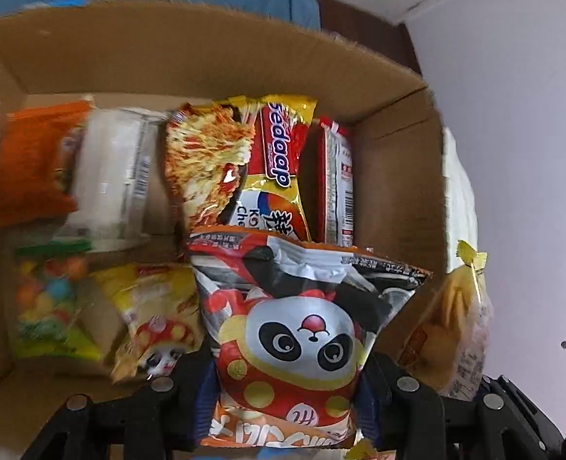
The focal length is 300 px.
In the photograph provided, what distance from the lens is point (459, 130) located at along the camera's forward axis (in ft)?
4.619

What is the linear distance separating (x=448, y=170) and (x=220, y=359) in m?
0.196

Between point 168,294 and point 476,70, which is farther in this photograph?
point 476,70

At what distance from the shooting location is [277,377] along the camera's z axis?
0.289 feet

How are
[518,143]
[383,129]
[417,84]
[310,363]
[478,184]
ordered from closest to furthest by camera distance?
[310,363]
[417,84]
[383,129]
[518,143]
[478,184]

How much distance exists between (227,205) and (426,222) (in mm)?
142

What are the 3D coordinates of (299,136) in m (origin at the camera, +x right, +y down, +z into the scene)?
(0.012, -0.069, 0.215)

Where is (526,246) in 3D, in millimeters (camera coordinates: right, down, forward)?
(1176, 58, 1095)

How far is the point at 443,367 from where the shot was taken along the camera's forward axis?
0.120 meters

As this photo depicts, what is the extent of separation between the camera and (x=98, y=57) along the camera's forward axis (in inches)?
5.73

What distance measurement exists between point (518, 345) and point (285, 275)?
1707 millimetres

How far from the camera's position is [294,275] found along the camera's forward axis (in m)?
0.089

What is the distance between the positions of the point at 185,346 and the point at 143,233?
0.281 feet

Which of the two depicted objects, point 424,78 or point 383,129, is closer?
point 383,129

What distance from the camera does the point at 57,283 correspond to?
6.07 inches

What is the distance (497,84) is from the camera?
111.0 centimetres

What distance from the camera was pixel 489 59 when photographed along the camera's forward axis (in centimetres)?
110.8

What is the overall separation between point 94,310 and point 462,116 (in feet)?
5.861

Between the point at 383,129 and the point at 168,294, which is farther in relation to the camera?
the point at 383,129

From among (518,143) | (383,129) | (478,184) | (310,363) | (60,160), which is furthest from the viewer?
(478,184)

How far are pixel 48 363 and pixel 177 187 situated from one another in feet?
0.564

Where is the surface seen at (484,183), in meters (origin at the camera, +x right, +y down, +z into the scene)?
(1.062, -0.263, 1.318)

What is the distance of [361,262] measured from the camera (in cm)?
8.8
